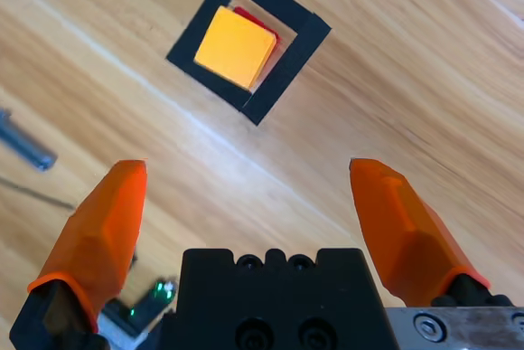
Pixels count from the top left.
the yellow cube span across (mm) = 43
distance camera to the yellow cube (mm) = 227
